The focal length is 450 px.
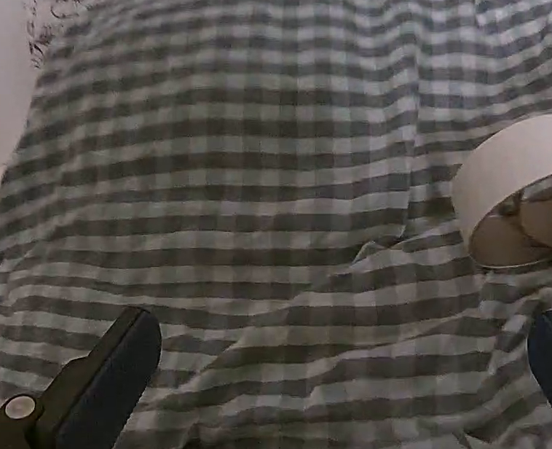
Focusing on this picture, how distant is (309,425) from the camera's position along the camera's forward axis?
0.163 m

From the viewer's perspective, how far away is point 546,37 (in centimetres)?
23.4

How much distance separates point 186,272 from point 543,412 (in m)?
0.174

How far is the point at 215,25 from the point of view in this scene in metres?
0.245

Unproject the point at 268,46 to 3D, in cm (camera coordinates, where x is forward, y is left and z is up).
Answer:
(24.0, 0.6, 10.0)

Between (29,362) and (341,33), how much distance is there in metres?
0.251

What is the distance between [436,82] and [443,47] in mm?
25

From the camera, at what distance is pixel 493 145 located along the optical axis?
0.522 ft

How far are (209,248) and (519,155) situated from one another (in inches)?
5.90

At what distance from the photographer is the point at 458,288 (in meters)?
0.187

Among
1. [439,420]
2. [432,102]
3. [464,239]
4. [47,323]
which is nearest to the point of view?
[439,420]

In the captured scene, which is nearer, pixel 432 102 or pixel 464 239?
pixel 464 239

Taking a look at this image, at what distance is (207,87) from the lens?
0.233 meters

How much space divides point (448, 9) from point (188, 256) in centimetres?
21.5

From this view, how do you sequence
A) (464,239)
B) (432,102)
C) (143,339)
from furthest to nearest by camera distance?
(432,102) > (464,239) > (143,339)

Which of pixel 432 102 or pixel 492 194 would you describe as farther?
pixel 432 102

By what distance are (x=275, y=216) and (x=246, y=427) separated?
0.344ft

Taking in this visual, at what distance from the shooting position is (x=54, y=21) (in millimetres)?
336

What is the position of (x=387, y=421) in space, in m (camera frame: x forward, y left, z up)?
(0.158, -0.040, -0.077)

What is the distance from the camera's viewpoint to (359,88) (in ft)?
0.776

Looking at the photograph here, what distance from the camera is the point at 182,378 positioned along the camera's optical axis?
187mm

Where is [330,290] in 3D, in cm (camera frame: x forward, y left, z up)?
(19.8, -2.4, -3.0)
